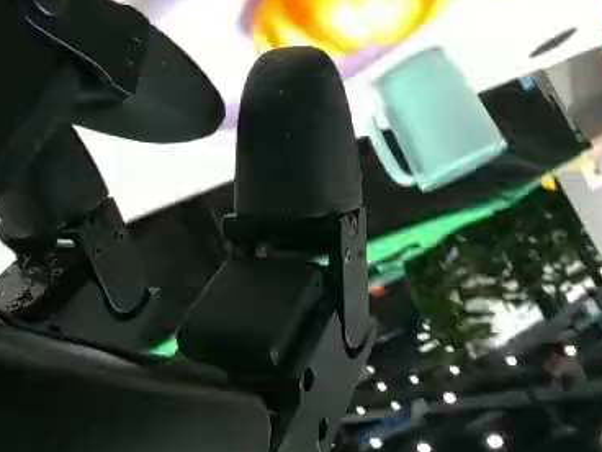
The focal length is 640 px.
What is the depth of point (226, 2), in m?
0.291
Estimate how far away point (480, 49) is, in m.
0.587
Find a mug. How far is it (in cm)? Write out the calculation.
Pixel: (445, 131)
Opposite edges: (376, 154), (475, 92)
Apparent size = √((475 − 376)² + (154 − 92)²) = 117 px
True size ≈ 9.5 cm
Depth = focal length × true size ÷ apparent size = 640 × 9.5 ÷ 117 = 52.0 cm
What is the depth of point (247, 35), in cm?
32.7
